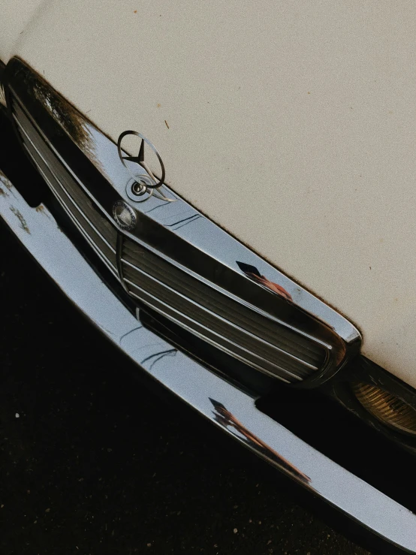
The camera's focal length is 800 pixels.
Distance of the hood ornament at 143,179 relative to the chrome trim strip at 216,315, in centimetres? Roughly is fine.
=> About 23 centimetres.
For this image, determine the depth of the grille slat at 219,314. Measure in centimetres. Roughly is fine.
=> About 118 centimetres.
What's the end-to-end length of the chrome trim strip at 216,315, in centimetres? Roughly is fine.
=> About 33 centimetres.
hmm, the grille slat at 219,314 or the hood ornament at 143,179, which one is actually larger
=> The grille slat.
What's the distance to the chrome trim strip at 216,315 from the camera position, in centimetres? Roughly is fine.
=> About 118 centimetres.
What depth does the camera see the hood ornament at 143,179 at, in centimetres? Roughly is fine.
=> About 116 centimetres.
